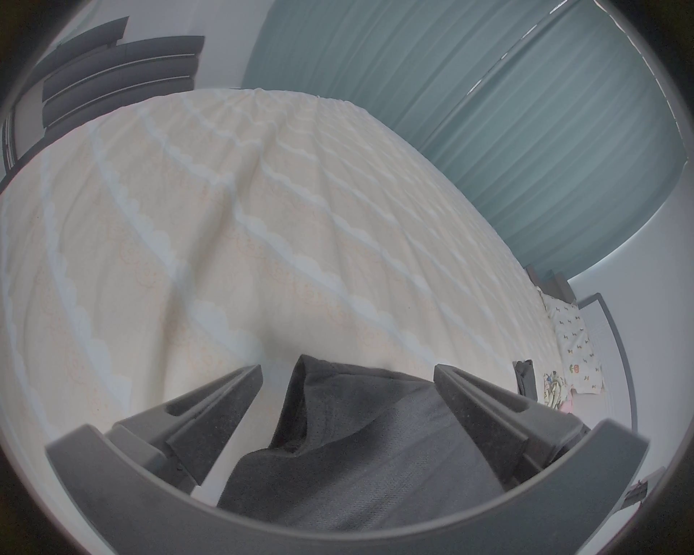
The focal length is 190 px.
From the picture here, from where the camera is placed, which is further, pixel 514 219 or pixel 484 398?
pixel 514 219

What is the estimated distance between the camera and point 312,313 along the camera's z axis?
131mm

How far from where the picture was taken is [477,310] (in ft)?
0.879

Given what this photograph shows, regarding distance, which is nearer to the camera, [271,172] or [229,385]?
[229,385]

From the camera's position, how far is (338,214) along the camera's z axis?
0.666 feet

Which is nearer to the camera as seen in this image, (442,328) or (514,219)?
(442,328)

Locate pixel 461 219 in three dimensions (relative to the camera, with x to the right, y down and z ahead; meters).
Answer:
(0.342, -0.176, 0.495)

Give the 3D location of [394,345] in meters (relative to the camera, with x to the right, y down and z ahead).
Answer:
(0.041, 0.057, 0.153)

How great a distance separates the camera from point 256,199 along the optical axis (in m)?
0.156

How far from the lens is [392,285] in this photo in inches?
7.36

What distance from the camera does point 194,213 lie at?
0.119 meters

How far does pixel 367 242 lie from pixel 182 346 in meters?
0.183

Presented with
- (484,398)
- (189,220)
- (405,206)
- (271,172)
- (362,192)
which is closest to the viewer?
(484,398)

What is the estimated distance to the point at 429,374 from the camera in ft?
0.510

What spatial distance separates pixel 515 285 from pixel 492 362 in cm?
51.8

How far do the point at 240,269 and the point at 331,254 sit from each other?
0.254 feet

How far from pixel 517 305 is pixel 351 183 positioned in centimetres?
58.6

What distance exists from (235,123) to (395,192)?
289 millimetres

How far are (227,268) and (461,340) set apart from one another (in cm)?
25.8

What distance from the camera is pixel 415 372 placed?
5.87 inches

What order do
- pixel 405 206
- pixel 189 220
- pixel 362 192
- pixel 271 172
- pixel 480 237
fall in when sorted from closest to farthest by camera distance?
pixel 189 220 → pixel 271 172 → pixel 362 192 → pixel 405 206 → pixel 480 237

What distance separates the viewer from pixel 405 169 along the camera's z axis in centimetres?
45.4

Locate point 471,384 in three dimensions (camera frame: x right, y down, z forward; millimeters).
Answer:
(54, 46, 65)
